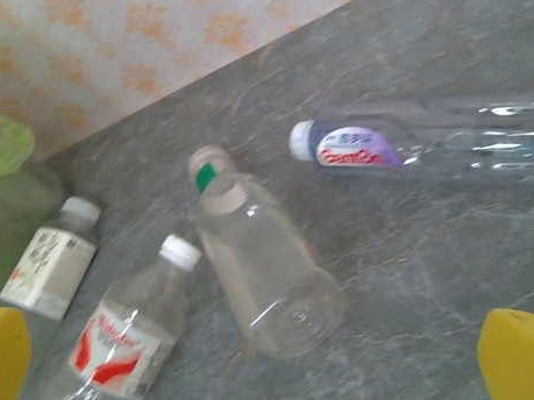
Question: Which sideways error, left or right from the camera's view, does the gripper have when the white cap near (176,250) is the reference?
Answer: Right.

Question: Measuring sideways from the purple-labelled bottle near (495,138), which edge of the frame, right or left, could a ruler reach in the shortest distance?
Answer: Right.

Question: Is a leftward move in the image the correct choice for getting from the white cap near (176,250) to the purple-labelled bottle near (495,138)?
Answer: No.

